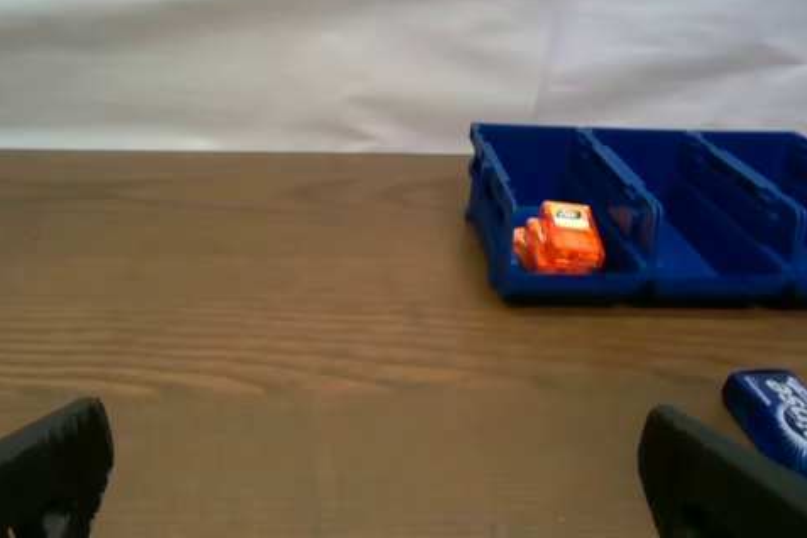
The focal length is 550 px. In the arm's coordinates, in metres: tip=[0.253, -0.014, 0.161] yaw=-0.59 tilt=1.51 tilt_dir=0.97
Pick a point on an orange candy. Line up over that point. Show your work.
Orange candy: pixel (562, 237)
Where the gripper would land: below the image
Gap right in the image ≈ 0.130 m
Gap up in the image ≈ 0.280 m
Image right, in the arm's axes = (cos(yaw), sin(yaw)) = (cos(-0.59), sin(-0.59)) = (0.831, -0.556)
Image up, in the arm's axes = (-sin(yaw), cos(yaw)) = (0.556, 0.831)
Move = gap right · image right + gap up · image up = 0.130 · (0.831, -0.556) + 0.280 · (0.556, 0.831) = (0.264, 0.160) m
Target = tip + move = (0.253, -0.014) + (0.264, 0.160) = (0.517, 0.146) m
Distance to move = √(0.264² + 0.160²) = 0.309 m
Already lined up (within 0.02 m)? 0.309 ≥ 0.02, so no
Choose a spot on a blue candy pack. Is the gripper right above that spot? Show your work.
Blue candy pack: pixel (799, 427)
Where the gripper would land: below the image
Gap right in the image ≈ 0.219 m
Gap up in the image ≈ 0.136 m
Image right, in the arm's axes = (cos(yaw), sin(yaw)) = (cos(-0.59), sin(-0.59)) = (0.831, -0.556)
Image up, in the arm's axes = (-sin(yaw), cos(yaw)) = (0.556, 0.831)
Move = gap right · image right + gap up · image up = 0.219 · (0.831, -0.556) + 0.136 · (0.556, 0.831) = (0.258, -0.009) m
Target = tip + move = (0.253, -0.014) + (0.258, -0.009) = (0.511, -0.023) m
Distance to move = √(0.258² + (-0.009)²) = 0.258 m
Lined up (within 0.02 m)? 0.258 ≥ 0.02, so no
